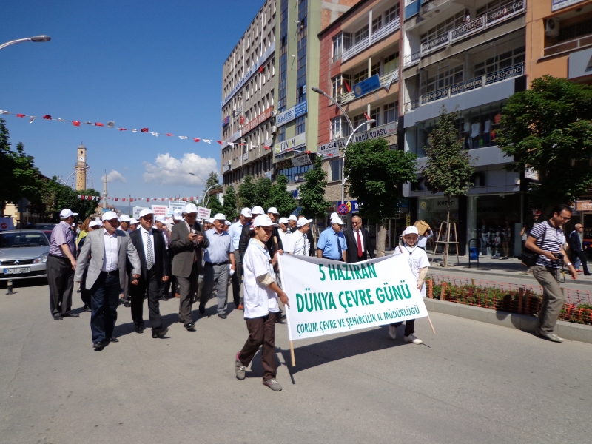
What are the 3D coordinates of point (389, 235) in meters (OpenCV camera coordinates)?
(6.66, 0.97, 32.91)

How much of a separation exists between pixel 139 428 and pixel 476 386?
335 centimetres

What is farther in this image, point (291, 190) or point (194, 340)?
point (291, 190)

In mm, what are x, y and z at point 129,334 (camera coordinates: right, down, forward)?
(-2642, 1786, 7324)

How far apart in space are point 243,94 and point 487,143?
4867 cm

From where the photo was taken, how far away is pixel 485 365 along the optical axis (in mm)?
5594

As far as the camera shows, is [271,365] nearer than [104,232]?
Yes

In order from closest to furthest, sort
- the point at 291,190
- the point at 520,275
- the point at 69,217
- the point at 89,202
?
the point at 69,217
the point at 520,275
the point at 291,190
the point at 89,202

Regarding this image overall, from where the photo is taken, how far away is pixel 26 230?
14.9 m

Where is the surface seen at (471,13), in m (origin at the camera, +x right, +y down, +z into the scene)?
(9.91, -11.79, 26.19)

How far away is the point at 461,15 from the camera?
2675 cm

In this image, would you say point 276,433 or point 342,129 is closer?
point 276,433

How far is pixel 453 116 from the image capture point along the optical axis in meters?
20.6

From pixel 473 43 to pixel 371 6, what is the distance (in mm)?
12767

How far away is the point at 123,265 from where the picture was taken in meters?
6.89

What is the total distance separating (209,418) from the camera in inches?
159

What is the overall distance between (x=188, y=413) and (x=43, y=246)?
12.1m

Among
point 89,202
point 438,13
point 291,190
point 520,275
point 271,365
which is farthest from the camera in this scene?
point 89,202

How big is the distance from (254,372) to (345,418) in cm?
166

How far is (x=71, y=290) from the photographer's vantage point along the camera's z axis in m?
9.00

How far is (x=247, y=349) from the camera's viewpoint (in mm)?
5004

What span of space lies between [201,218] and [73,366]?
11950mm

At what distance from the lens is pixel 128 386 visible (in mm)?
4902
